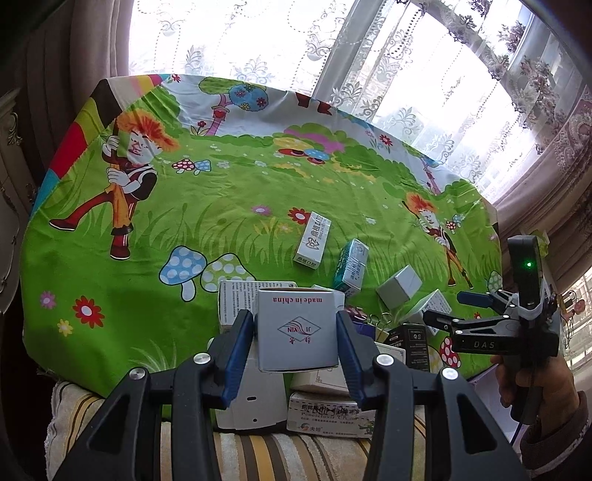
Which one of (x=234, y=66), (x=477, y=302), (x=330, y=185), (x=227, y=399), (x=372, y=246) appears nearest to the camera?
(x=227, y=399)

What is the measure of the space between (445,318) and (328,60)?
668 millimetres

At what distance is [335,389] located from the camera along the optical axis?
154 mm

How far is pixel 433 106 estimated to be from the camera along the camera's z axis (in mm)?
497

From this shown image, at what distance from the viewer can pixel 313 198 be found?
0.349m

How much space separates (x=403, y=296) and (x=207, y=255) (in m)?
0.232

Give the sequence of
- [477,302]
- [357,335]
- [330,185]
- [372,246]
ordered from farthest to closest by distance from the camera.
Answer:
[330,185] → [372,246] → [477,302] → [357,335]

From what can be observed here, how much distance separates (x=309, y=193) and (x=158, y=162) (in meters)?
0.250

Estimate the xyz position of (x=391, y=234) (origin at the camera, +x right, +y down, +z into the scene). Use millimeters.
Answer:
(170, -36, 363)

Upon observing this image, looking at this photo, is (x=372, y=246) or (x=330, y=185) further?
(x=330, y=185)

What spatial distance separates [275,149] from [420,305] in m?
0.365

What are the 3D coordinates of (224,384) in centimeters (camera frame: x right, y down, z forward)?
(-2.4, 4.5, 6.8)

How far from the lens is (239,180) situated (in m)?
0.321

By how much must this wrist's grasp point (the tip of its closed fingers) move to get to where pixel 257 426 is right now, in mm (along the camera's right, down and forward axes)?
(-28, 106, 18)

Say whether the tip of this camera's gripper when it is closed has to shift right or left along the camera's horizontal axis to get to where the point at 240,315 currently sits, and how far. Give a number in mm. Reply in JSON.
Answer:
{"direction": "left", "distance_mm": 26}

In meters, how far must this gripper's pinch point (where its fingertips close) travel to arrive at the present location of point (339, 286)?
0.126

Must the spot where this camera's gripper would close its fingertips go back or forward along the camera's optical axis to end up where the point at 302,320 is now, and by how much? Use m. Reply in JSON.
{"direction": "back", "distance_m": 0.022}

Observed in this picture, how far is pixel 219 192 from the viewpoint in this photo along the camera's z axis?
295 mm

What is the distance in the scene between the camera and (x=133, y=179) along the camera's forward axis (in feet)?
0.828

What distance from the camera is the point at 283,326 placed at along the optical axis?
0.352 feet

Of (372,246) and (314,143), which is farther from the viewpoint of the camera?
(314,143)

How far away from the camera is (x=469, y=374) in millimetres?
252

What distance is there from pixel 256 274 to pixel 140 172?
23.2 centimetres

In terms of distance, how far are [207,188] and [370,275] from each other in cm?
25.5

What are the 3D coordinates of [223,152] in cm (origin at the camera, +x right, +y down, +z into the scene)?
(-11.9, -17.9, 35.3)

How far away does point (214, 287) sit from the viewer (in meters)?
0.220

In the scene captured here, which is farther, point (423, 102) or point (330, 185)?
point (423, 102)
